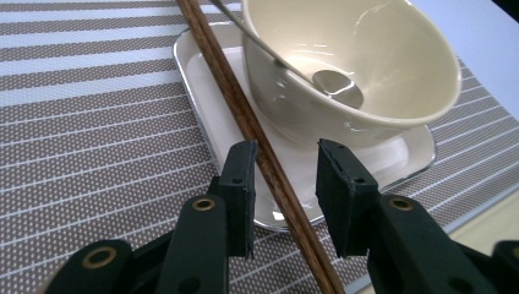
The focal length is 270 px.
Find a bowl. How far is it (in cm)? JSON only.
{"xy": [370, 39], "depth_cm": 18.2}
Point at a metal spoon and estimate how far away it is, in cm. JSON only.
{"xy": [331, 82], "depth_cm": 18.5}
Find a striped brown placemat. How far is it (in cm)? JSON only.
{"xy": [107, 162], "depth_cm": 14.0}
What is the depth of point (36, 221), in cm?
11.9
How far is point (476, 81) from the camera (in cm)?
26.9
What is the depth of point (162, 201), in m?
0.136
